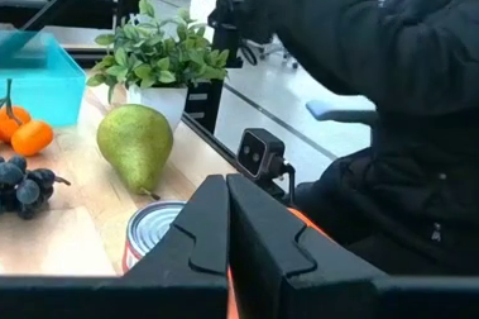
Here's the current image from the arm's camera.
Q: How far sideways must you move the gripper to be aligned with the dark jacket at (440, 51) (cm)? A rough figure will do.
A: 25 cm right
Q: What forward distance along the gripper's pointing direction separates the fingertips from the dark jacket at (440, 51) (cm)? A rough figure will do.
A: 33 cm
